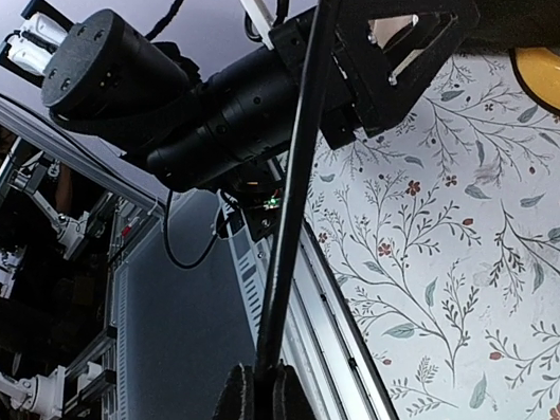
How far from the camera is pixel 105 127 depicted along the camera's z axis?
0.160 meters

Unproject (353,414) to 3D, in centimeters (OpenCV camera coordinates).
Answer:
(7.3, 19.8, 30.9)

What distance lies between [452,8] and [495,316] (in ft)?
0.808

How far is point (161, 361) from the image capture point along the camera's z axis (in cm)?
55.7

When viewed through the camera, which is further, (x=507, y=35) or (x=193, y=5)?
(x=193, y=5)

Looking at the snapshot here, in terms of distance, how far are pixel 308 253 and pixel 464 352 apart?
0.772 feet

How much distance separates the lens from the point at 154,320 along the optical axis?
63.3cm

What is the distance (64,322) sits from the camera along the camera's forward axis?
2.429 metres

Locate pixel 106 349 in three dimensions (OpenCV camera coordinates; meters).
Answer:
(-0.388, 0.321, 0.713)

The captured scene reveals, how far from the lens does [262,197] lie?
562 millimetres

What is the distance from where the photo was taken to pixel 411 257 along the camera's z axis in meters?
0.353

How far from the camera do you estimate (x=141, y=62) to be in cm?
15.1

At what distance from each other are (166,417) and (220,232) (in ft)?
1.060

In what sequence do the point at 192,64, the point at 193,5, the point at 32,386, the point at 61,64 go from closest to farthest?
the point at 61,64, the point at 192,64, the point at 193,5, the point at 32,386

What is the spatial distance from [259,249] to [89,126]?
1.254 ft

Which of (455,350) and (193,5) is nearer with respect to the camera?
(455,350)

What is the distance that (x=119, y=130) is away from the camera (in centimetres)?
16.5

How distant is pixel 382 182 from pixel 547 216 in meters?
0.202

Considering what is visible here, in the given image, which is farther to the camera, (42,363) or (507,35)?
(42,363)

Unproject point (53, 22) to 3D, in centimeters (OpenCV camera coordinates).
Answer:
(-23.6, -19.6, 29.0)

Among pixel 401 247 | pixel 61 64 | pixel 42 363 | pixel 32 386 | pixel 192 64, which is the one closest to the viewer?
pixel 61 64

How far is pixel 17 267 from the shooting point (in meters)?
2.856

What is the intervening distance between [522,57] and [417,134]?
0.548 feet
